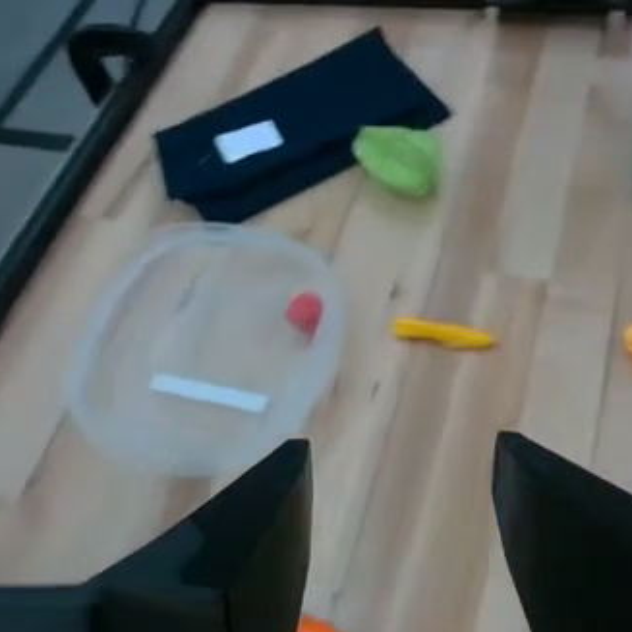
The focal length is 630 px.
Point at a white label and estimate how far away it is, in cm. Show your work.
Location: (246, 142)
Opposite edges: (219, 151), (277, 130)
Size in the image = sqrt((277 - 219)^2 + (151 - 130)^2) = 62 px
Real size ≈ 5.3 cm
Distance = focal length * real size / size in the image = 630 * 5.3 / 62 = 53.9 cm
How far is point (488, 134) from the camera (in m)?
0.508
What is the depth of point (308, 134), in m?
0.531
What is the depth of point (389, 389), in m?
0.413
